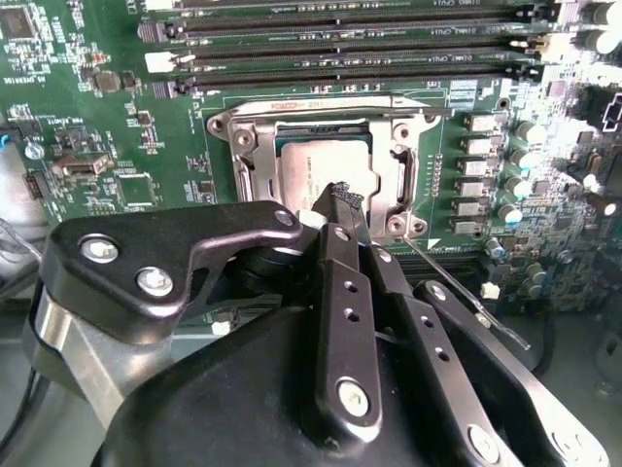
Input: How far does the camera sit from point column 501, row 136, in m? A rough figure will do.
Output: 0.17 m
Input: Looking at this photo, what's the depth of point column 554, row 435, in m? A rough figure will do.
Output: 0.08 m
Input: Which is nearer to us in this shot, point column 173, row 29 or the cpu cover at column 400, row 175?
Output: Point column 173, row 29
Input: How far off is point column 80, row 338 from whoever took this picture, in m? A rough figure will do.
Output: 0.07 m
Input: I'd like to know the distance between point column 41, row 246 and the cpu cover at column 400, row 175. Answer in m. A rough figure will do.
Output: 0.21 m
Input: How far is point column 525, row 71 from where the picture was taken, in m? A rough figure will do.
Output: 0.15 m
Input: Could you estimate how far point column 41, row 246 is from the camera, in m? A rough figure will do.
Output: 0.22 m
